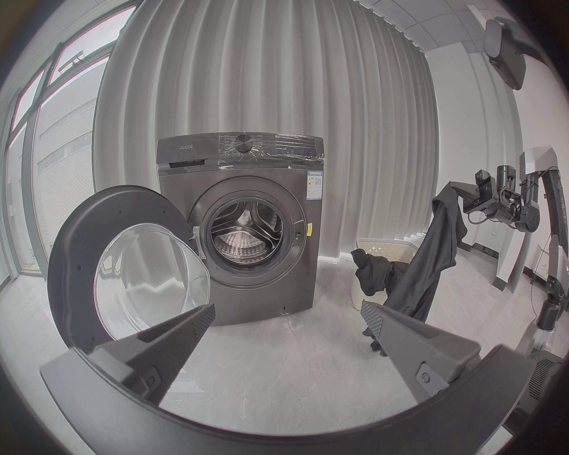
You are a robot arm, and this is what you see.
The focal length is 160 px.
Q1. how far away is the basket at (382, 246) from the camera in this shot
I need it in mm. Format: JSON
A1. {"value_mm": 833}

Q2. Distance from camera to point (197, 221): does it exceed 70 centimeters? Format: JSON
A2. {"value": false}

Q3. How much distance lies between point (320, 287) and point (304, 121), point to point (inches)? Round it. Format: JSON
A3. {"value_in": 44}

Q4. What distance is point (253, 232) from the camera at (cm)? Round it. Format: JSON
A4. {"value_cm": 86}

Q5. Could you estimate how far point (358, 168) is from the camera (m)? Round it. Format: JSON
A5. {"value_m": 1.11}

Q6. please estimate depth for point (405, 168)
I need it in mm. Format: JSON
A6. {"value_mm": 1254}

